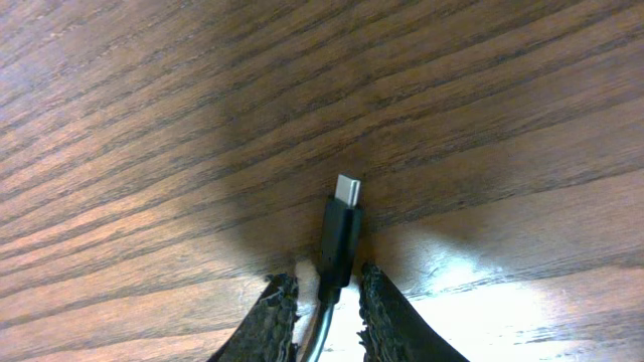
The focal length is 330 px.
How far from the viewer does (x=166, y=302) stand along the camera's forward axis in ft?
0.37

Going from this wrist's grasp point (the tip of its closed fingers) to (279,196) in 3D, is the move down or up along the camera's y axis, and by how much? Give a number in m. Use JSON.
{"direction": "up", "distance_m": 0.030}

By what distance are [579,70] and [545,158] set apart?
2.1 centimetres

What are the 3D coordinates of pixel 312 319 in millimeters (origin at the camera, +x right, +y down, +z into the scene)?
(-2, 44, 103)

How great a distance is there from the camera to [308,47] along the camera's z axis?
8.5 centimetres

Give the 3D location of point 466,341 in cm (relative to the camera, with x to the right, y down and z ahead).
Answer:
(4.5, 4.9, 9.8)

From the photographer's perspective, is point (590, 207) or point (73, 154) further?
point (73, 154)

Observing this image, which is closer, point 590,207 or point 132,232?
point 590,207

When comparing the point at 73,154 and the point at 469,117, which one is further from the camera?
the point at 73,154

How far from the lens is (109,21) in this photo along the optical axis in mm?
92

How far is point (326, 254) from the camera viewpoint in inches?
3.66

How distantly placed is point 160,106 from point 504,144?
0.314 ft

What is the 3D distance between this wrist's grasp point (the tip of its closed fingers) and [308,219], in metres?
0.02

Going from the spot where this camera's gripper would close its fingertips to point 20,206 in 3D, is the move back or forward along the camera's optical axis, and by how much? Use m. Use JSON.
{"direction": "forward", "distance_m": 0.019}

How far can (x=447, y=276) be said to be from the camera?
9.4 cm

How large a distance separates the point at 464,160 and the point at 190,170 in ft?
0.26

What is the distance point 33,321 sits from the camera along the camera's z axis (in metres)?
0.13

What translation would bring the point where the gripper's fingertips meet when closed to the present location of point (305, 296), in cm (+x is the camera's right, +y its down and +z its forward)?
(-0.4, 0.2, 0.9)

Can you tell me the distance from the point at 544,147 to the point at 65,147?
0.14 metres

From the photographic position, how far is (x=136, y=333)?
0.12 metres

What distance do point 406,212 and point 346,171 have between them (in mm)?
20

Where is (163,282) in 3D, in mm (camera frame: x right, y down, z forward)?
(-53, 35, 111)

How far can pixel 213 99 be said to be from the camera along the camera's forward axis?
9.2cm

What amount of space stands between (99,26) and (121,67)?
13 mm

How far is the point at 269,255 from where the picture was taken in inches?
4.01
